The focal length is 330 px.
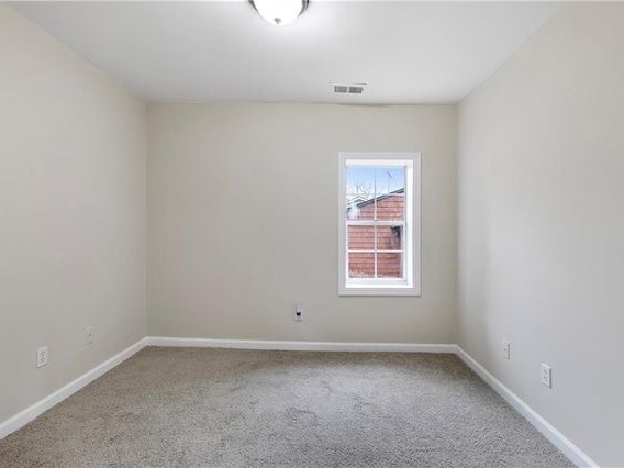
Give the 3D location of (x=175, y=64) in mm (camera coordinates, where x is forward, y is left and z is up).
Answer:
(2550, 1044, 1304)

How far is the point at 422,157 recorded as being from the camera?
10.5 ft

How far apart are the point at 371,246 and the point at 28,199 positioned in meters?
2.77

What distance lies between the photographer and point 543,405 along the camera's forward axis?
1902 mm

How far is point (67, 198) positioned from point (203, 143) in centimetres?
132

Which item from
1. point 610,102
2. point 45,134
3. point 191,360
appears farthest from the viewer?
point 191,360

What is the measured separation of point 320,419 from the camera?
6.94ft

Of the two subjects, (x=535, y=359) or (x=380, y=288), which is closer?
(x=535, y=359)

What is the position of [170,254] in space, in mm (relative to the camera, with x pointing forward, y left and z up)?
(3401, 1436, -207)

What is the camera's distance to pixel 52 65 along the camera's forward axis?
7.45 ft

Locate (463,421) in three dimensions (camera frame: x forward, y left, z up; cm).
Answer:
(205, -98, -121)

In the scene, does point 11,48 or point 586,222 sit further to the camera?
point 11,48

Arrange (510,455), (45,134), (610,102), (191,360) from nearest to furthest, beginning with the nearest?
1. (610,102)
2. (510,455)
3. (45,134)
4. (191,360)

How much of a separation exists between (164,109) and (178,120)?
187 mm

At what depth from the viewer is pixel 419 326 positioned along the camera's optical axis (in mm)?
3226

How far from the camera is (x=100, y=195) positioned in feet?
9.08

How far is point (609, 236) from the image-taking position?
4.86 feet

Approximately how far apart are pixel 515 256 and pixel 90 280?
10.6 feet

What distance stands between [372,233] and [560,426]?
214 centimetres

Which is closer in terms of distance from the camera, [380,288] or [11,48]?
[11,48]

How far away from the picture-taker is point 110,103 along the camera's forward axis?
2873 mm

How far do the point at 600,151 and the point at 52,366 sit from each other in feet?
11.6

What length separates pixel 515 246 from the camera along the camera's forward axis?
7.26ft
